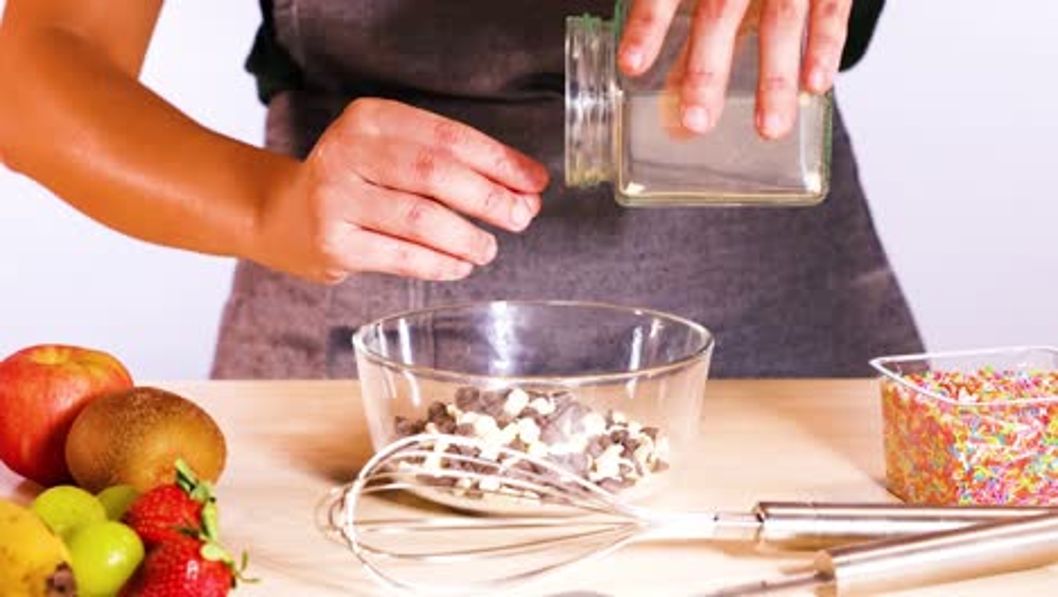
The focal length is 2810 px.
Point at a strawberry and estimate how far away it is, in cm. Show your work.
Location: (172, 509)
Opposite edges: (134, 530), (209, 487)
Size in pixels = sqrt((209 - 134)^2 + (530 - 487)^2) = 86 px
Physical size: about 3.3 cm
Depth = focal length * physical size / size in pixels = 2810 * 3.3 / 86 = 107.8 cm
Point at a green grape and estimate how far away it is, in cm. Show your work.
Location: (68, 509)
Opposite edges: (32, 507), (105, 512)
Size in pixels = sqrt((105 - 32)^2 + (512 - 507)^2) = 73 px
Physical size: about 2.8 cm
Depth = focal length * physical size / size in pixels = 2810 * 2.8 / 73 = 107.8 cm
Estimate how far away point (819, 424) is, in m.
1.308
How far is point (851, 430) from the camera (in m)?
1.298
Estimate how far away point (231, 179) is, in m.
1.355
